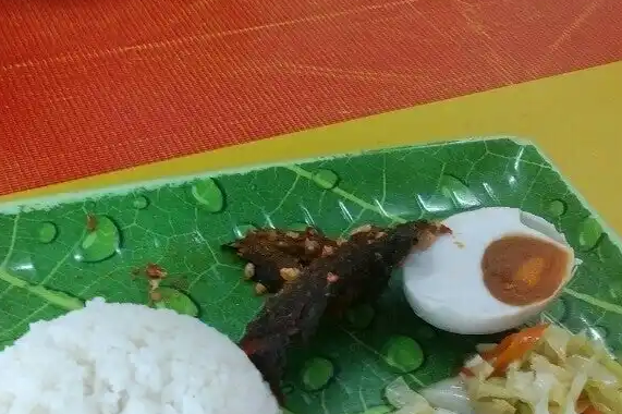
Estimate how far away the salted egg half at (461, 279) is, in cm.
29.6
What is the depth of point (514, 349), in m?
0.278
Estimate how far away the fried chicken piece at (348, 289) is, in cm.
27.5
